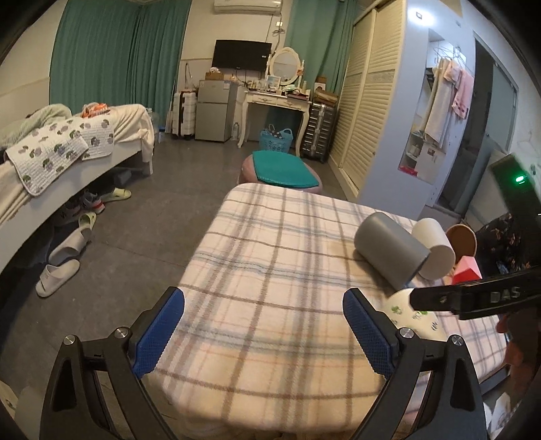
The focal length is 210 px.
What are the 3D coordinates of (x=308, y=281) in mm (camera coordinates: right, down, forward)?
(53, 58, 236)

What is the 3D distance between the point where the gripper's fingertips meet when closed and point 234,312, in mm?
79

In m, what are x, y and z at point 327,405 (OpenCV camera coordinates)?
(0.055, 0.146, 0.123)

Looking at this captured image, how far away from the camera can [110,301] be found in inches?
25.07

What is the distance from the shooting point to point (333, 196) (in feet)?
5.453

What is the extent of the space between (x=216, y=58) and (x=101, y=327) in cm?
302.6

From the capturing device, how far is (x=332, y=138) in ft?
7.676

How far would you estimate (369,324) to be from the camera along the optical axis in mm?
78

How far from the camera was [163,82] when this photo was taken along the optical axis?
89.32 inches

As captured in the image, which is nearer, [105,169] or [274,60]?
[105,169]

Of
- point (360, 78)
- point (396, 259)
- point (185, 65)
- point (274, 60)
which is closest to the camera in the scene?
point (396, 259)

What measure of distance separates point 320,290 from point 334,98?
244.5cm

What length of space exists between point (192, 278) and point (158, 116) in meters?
2.985

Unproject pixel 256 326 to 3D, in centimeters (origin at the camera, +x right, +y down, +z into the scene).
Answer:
(-0.6, 8.9, 18.2)

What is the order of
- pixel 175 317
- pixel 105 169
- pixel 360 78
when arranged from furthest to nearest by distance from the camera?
pixel 360 78
pixel 105 169
pixel 175 317

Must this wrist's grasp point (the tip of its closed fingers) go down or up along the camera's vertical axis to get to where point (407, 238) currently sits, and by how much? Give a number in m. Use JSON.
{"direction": "up", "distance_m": 0.027}

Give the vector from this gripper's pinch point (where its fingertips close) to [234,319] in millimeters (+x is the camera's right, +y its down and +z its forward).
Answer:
(-26, 48, 54)

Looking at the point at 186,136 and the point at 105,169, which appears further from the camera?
the point at 186,136

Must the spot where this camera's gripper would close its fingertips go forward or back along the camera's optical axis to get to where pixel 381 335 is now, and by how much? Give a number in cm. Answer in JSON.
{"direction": "back", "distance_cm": 6.3}

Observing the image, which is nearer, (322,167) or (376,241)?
(376,241)

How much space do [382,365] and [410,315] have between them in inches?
5.18

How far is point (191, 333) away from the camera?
0.540 feet

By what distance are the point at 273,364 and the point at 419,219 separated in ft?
6.056

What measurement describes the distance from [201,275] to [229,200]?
16.6 centimetres

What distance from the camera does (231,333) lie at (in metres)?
0.173

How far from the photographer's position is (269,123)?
7.869 feet

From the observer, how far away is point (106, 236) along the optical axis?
2.944 ft
